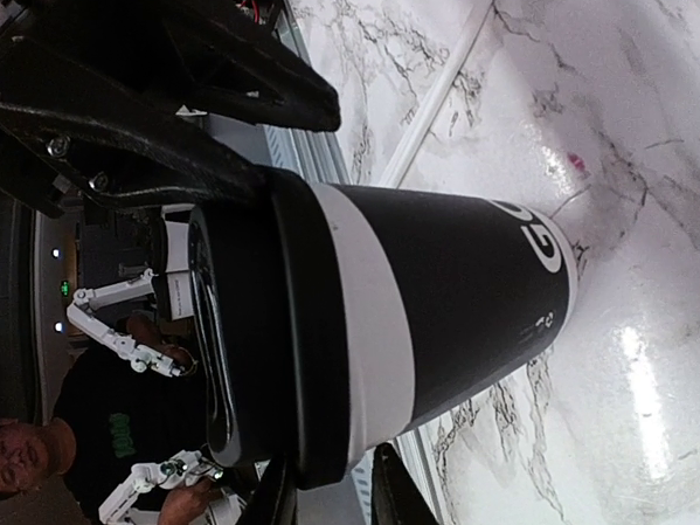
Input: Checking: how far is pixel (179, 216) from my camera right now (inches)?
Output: Depth: 24.9 inches.
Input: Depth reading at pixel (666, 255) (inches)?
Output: I'd say 4.1 inches.
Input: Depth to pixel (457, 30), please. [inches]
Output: I'd estimate 6.7 inches.
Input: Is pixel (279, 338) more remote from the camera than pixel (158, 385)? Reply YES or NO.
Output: NO
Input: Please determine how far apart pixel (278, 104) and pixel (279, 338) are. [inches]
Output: Approximately 2.4 inches.
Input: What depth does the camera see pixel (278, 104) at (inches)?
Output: Depth: 3.9 inches.
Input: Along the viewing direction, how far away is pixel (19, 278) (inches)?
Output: Somewhere near 118.7 inches.
